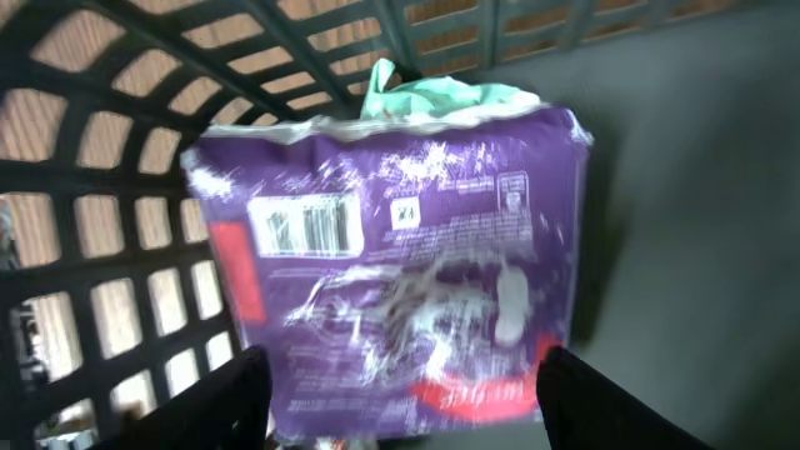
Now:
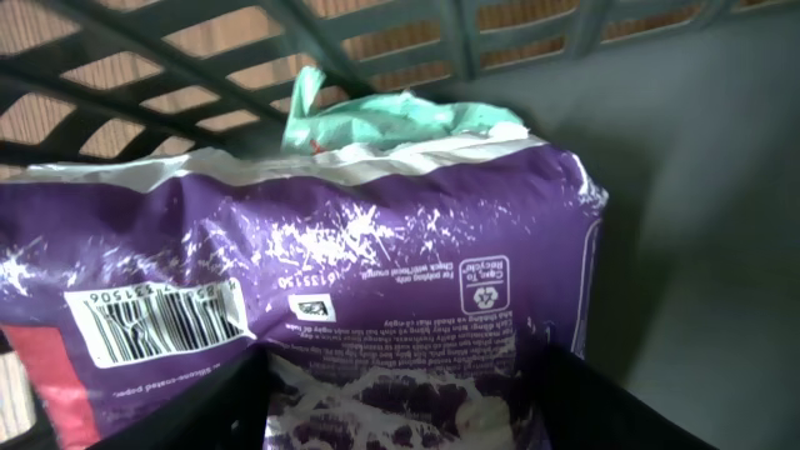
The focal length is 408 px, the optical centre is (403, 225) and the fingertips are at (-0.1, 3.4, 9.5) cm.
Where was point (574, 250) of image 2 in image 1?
[570, 169]
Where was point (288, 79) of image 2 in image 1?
[364, 68]
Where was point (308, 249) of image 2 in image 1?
[403, 171]
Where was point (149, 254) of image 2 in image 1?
[299, 178]
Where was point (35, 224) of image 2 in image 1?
[232, 160]
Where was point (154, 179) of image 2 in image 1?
[291, 136]
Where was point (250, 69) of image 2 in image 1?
[344, 60]
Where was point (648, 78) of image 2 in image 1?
[614, 65]
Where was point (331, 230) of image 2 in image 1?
[418, 160]
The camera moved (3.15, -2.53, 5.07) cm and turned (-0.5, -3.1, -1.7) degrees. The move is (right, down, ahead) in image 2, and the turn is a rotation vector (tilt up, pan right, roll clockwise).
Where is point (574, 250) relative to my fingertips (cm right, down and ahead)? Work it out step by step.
Match in image 1: (570, 169)
Lens distortion: small
With the camera's turn undone = (570, 169) rotated by (0.5, 3.1, 1.7) degrees = (598, 169)
Disparity in y = 169 − 250 = -81 px
Pixels from centre = 169 − 225 = -56 px
Depth = (focal length × move down − pixels from centre × move ahead) ÷ disparity = (408 × (-2.53) − (-56) × 5.07) ÷ (-81) = (-1032.24 − (-283.92)) ÷ (-81) = -748.32 ÷ (-81) = 9.2 cm
Right of the camera = (x − centre x) × depth ÷ focal length = (574 − 403) × 9.2 ÷ 408 = 3.9 cm
Down from the camera = (y − centre y) × depth ÷ focal length = (250 − 225) × 9.2 ÷ 408 = 0.6 cm
From the fingertips = (right, down, depth) − fingertips = (3.9, 0.6, 9.2) − (-0.1, 3.4, 9.5) = (4.0, -2.8, -0.3) cm
Is that point where the fingertips would close? no
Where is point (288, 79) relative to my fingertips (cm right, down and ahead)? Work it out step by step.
Match in image 1: (364, 68)
Lens distortion: small
With the camera's turn undone = (364, 68) rotated by (0.5, 3.1, 1.7) degrees = (391, 64)
Disparity in x = 391 − 288 = 103 px
Pixels from centre = 391 − 403 = -12 px
Depth = (focal length × move right − pixels from centre × move ahead) ÷ disparity = (408 × 3.15 − (-12) × 5.07) ÷ 103 = (1285.2 − (-60.84)) ÷ 103 = 1346.04 ÷ 103 = 13.1 cm
Right of the camera = (x − centre x) × depth ÷ focal length = (288 − 403) × 13.1 ÷ 408 = -3.7 cm
Down from the camera = (y − centre y) × depth ÷ focal length = (79 − 225) × 13.1 ÷ 408 = -4.7 cm
From the fingertips = (right, down, depth) − fingertips = (-3.7, -4.7, 13.1) − (-0.1, 3.4, 9.5) = (-3.6, -8.1, 3.6) cm
Is that point where the fingertips would close? no
